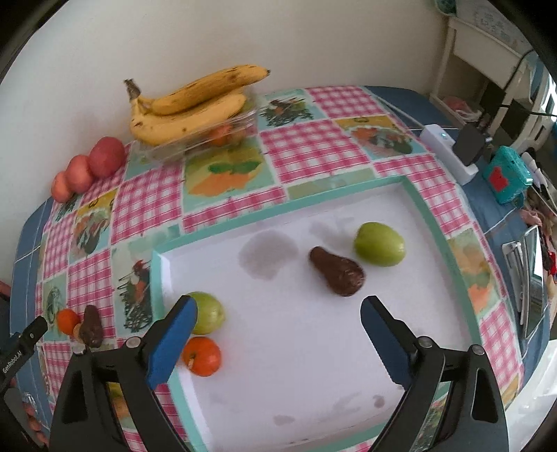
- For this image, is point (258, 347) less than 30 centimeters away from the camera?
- Yep.
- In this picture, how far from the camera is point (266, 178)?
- 25 centimeters.
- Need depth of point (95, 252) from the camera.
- 23 centimeters.
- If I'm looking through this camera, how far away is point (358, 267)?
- 17 centimeters.
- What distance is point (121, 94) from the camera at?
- 25 centimeters.
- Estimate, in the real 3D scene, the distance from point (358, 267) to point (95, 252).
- 34 centimeters.
